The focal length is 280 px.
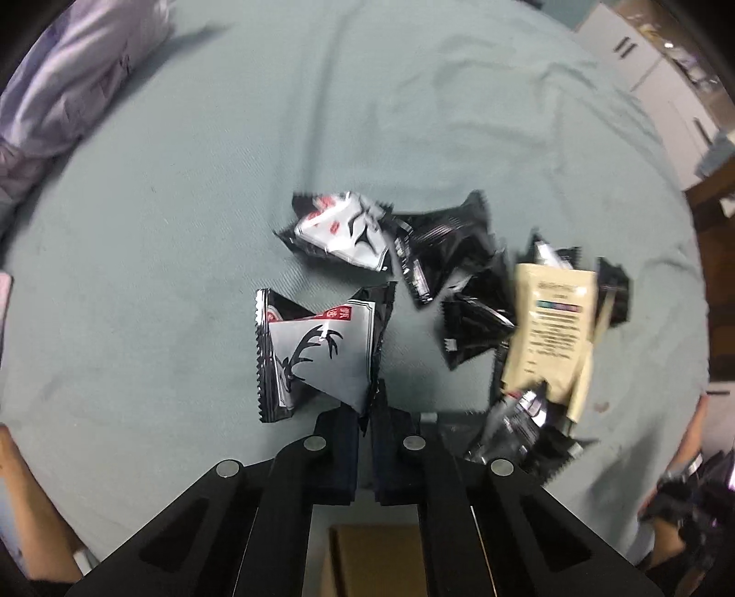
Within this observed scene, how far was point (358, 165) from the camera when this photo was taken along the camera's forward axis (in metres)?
0.164

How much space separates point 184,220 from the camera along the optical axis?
0.147 meters

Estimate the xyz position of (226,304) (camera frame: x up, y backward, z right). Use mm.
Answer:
(4, -146, -78)

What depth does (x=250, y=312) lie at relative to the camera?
14.8 cm

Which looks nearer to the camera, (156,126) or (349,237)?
(349,237)

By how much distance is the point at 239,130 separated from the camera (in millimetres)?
158

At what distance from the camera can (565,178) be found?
0.189 m

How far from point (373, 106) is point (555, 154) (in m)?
0.174

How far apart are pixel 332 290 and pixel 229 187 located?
96mm

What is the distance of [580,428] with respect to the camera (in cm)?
16.8

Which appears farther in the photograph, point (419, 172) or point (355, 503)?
point (419, 172)

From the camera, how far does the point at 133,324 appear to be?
13.7 centimetres

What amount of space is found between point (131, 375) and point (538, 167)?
345 millimetres

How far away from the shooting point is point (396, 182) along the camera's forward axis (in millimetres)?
166

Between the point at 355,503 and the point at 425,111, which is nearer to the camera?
the point at 355,503

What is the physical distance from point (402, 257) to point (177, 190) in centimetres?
15.7

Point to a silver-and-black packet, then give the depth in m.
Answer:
(317, 353), 0.105 m

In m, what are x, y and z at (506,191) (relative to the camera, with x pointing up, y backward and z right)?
(0.089, -0.177, 0.105)
